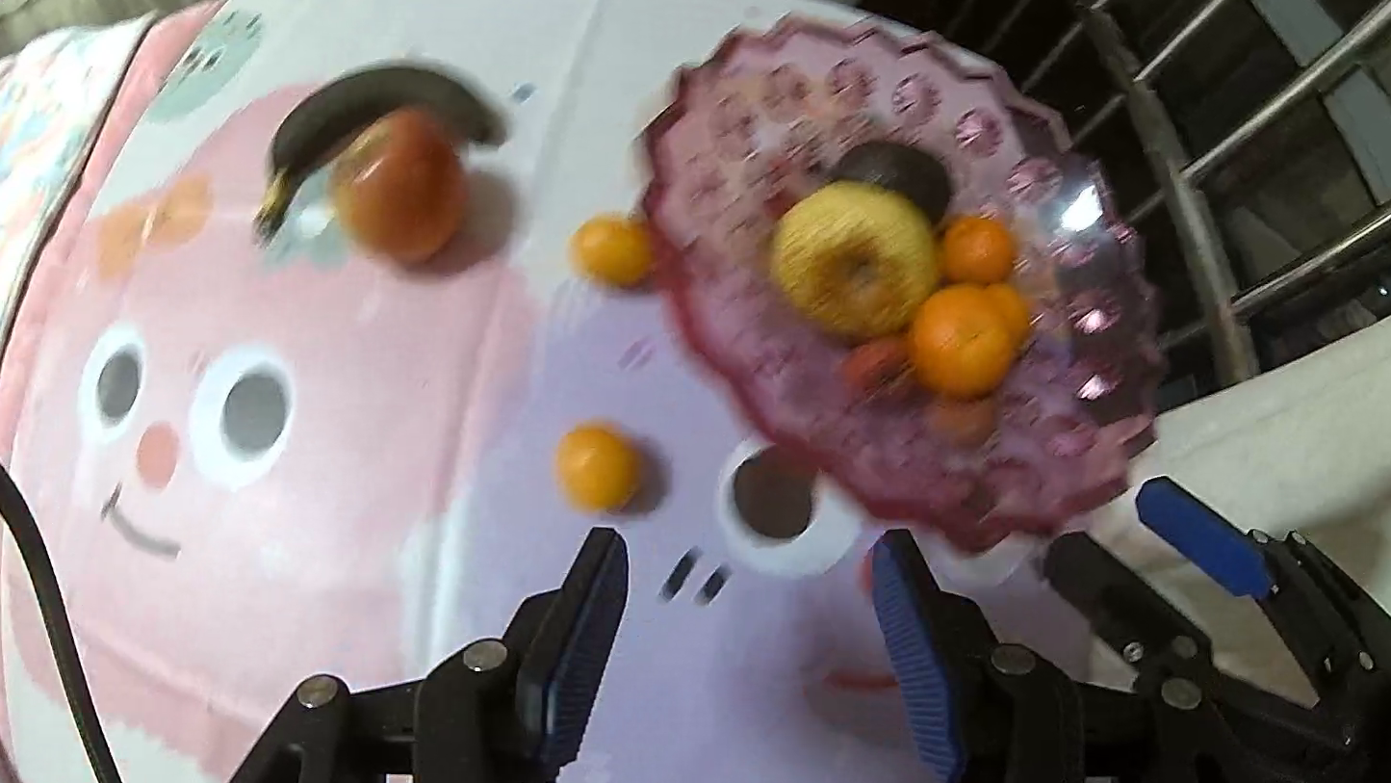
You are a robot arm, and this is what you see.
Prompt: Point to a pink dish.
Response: x=1083, y=436

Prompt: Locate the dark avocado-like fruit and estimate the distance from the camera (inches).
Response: x=905, y=176, 10.2 in

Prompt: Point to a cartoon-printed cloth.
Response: x=294, y=561

